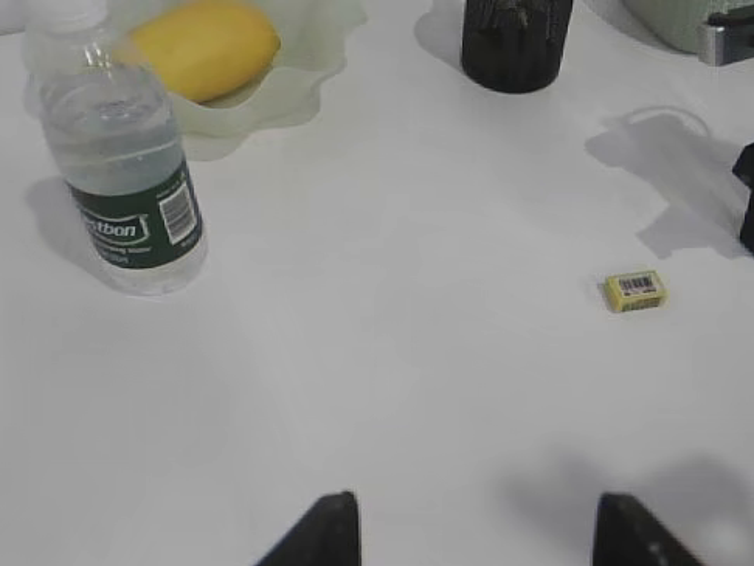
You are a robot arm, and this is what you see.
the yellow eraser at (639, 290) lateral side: right
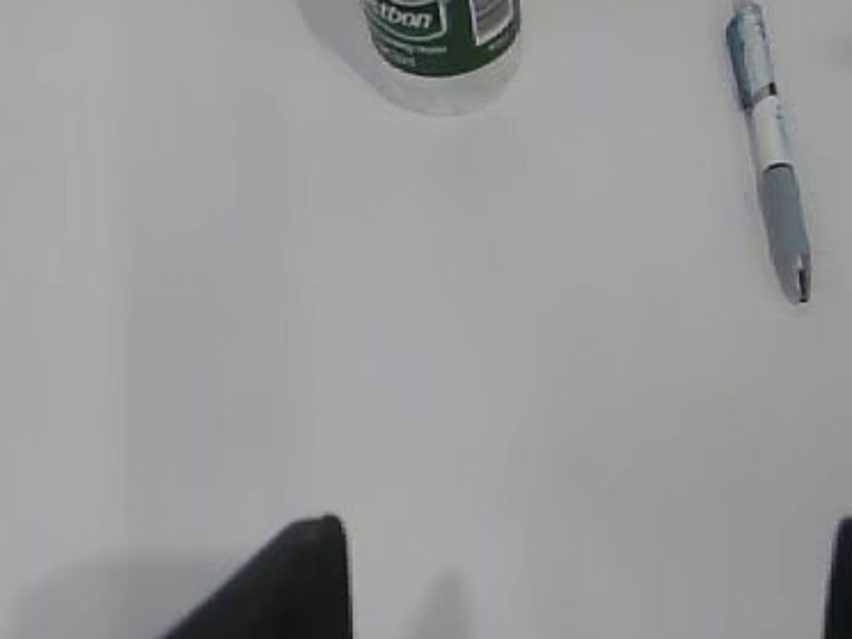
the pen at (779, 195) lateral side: right
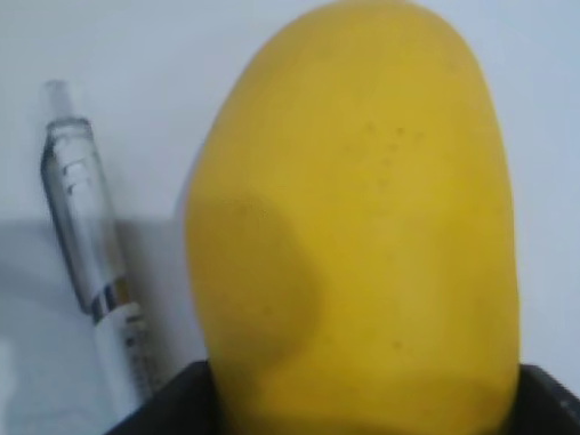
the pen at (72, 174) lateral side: left
